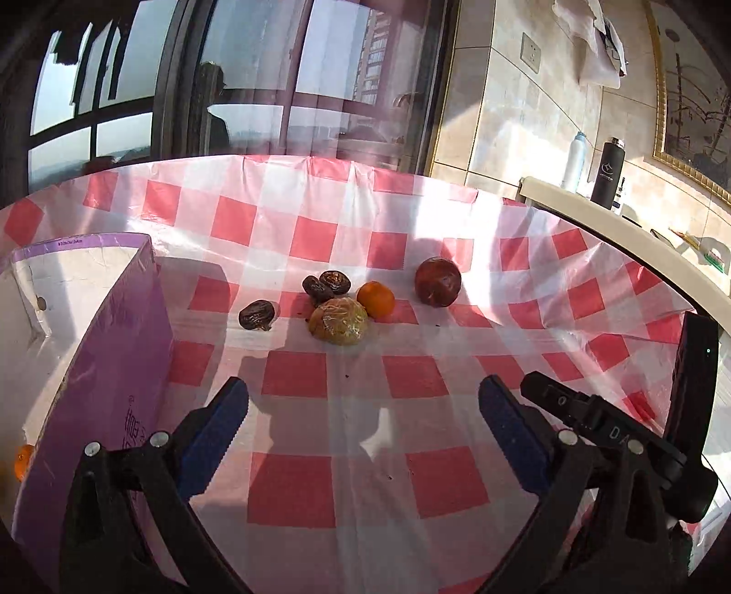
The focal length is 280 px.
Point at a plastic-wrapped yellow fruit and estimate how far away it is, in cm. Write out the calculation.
Position in the image: (338, 320)
Edge pixels: (314, 311), (366, 328)
Size in the image = √((366 - 314)² + (328 - 311)²) = 55 px
Actual size ≈ 5.6 cm
Distance = focal length × actual size / size in the image = 280 × 5.6 / 55 = 28.5 cm
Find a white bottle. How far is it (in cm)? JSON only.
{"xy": [577, 153], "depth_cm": 48.1}
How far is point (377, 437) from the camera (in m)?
0.200
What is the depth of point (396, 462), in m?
0.183
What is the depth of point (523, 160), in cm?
55.5
